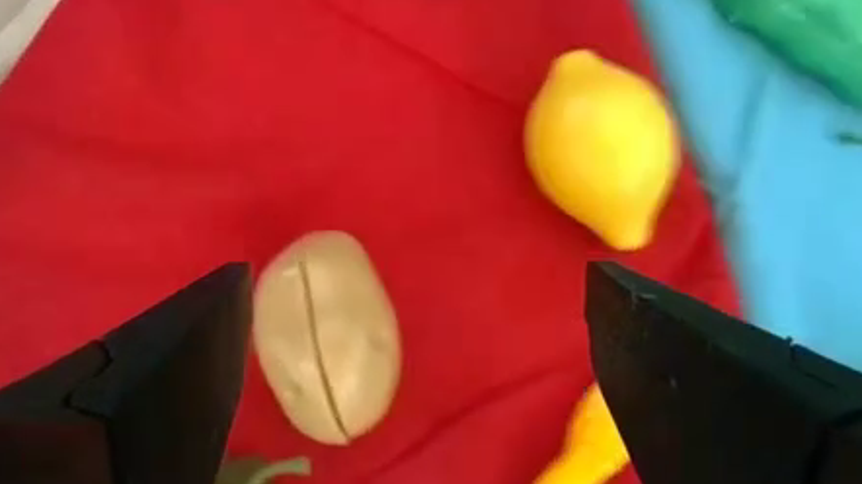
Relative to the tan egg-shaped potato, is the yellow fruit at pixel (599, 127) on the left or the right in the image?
Right.

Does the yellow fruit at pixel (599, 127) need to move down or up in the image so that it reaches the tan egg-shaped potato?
Down.

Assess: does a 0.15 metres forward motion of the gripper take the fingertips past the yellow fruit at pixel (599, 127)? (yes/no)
Yes.

